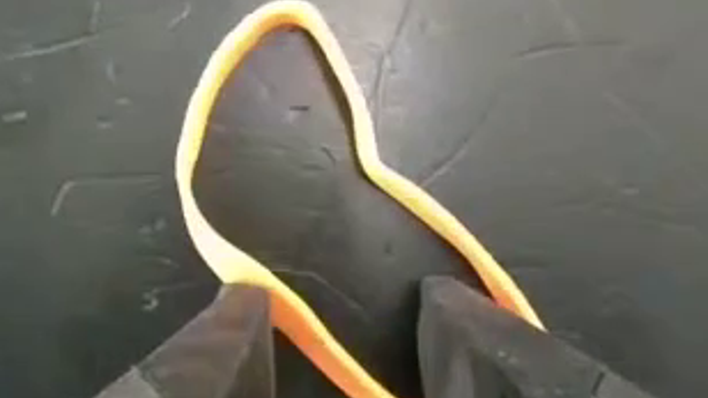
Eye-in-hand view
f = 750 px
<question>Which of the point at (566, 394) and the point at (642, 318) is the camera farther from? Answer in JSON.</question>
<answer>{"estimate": "point at (642, 318)"}</answer>
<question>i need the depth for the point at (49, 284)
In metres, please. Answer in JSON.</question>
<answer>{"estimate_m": 0.093}</answer>
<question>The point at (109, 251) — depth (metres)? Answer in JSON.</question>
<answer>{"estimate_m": 0.094}</answer>
